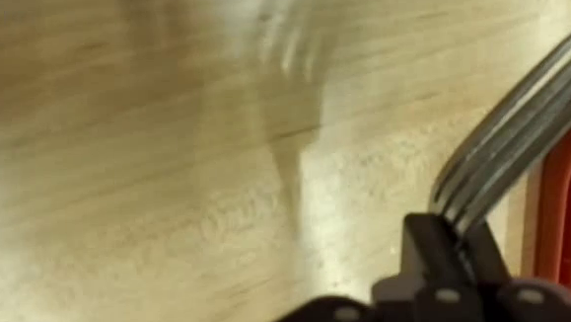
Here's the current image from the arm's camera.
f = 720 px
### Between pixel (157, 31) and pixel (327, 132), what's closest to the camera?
pixel (157, 31)

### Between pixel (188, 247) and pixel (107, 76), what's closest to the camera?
pixel (107, 76)

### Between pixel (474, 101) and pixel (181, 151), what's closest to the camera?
pixel (181, 151)

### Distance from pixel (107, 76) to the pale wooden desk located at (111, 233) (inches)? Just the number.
1.6

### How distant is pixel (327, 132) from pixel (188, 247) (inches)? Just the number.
1.9

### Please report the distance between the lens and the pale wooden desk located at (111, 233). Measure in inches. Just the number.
7.1

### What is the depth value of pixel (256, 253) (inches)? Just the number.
8.1

